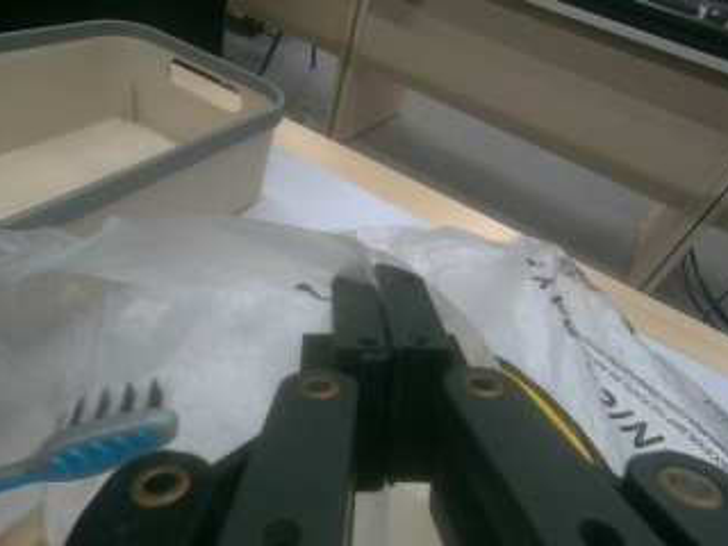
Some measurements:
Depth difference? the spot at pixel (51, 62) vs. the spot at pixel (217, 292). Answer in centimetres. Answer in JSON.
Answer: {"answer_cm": 23.0}
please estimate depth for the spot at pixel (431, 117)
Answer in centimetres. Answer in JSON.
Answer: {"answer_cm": 242.7}
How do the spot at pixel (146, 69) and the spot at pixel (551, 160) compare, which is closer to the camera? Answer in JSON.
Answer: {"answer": "spot at pixel (146, 69)"}
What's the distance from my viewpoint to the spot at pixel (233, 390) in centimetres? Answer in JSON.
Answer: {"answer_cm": 14.7}
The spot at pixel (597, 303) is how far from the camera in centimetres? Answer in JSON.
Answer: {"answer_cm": 30.6}
